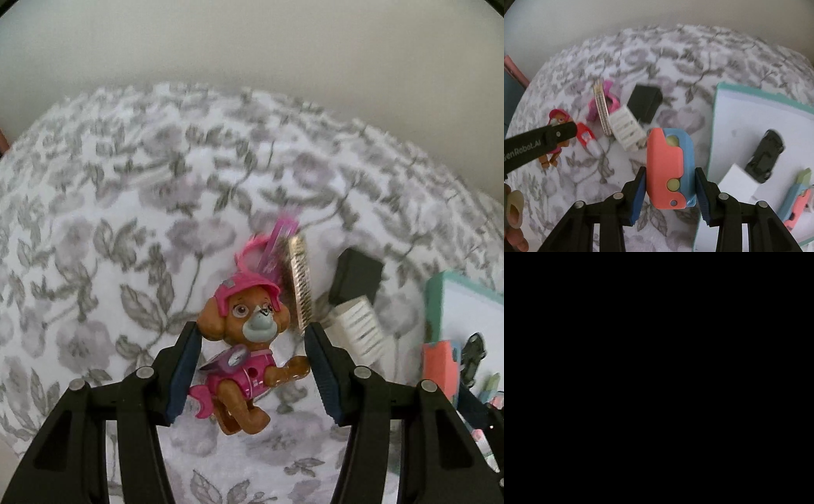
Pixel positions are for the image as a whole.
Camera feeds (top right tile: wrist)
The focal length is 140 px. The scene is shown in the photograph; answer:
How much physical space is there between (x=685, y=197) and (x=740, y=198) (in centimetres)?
7.0

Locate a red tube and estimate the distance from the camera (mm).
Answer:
[588,139], 188 mm

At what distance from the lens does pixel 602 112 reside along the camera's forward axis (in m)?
0.187

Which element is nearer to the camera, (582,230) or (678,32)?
(582,230)

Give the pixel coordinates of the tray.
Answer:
(720, 115)

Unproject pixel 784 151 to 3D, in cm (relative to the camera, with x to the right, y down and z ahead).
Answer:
(18.4, 3.4, 13.4)

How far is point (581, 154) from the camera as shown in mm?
200

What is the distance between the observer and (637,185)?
8.6 centimetres

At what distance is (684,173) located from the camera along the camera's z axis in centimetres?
9.7

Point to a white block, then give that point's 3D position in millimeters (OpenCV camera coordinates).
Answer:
(737,182), at (81, 58, 115)

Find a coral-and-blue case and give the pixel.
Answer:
(668, 169)

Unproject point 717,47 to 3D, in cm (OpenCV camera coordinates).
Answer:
(12.9, -18.1, 25.1)

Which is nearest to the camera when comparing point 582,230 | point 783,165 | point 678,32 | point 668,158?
point 582,230

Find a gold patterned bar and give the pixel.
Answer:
(602, 111)

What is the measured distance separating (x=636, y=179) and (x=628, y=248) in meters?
0.131

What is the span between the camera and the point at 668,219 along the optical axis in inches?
5.41

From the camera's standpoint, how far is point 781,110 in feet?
0.524

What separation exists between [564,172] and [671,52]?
30.8cm

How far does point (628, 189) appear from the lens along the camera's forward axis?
8.3 cm

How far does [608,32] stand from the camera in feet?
1.352

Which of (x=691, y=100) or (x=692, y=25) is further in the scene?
(x=692, y=25)

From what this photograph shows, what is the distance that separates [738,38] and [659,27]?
0.233 metres

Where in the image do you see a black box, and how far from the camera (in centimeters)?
(644, 102), 18.6 centimeters
